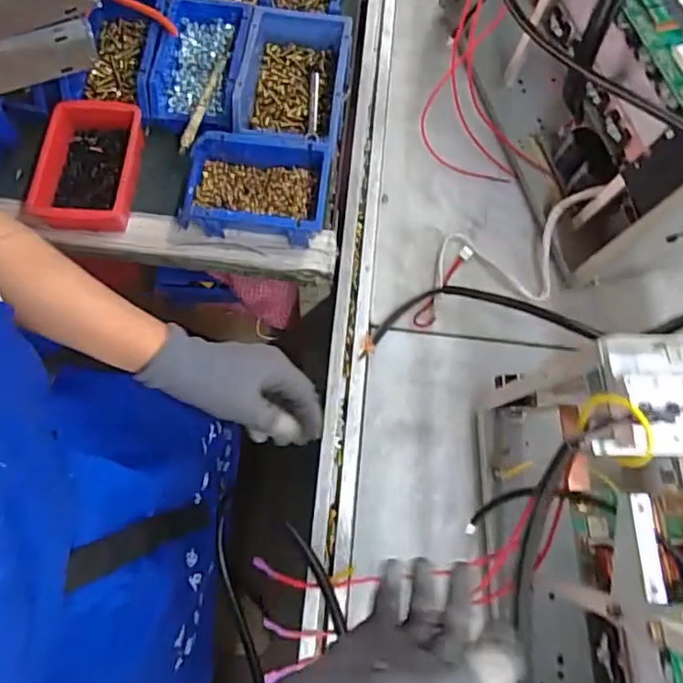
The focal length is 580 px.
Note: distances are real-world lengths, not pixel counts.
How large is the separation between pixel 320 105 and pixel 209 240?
0.692 ft

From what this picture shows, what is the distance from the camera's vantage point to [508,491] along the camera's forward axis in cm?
54.3

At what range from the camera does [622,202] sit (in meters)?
0.62

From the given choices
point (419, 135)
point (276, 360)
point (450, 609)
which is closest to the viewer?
point (450, 609)

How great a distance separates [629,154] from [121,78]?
1.889 ft

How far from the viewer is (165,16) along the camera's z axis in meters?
0.62

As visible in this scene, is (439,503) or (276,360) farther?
(439,503)

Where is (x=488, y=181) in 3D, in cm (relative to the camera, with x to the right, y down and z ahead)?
(18.4, -20.4, 70.4)

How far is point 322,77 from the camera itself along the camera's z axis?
673mm

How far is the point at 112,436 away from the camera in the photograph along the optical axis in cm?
50.5

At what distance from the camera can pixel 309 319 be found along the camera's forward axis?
824 millimetres

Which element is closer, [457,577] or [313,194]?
[457,577]

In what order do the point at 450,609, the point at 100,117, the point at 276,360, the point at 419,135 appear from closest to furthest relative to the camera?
the point at 450,609, the point at 276,360, the point at 100,117, the point at 419,135

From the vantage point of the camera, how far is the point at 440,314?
66.7 centimetres

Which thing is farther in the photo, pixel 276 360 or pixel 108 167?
pixel 108 167

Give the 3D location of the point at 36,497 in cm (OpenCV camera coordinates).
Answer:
(-17.4, 8.3, 35.8)

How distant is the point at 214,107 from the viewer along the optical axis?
0.66m

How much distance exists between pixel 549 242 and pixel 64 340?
52.2 centimetres

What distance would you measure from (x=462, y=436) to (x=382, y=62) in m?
0.48

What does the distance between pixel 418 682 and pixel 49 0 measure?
0.70m

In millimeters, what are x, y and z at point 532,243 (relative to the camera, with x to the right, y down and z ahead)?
(231, -124, 694)

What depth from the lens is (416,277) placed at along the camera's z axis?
2.193ft

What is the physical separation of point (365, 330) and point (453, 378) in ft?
0.35
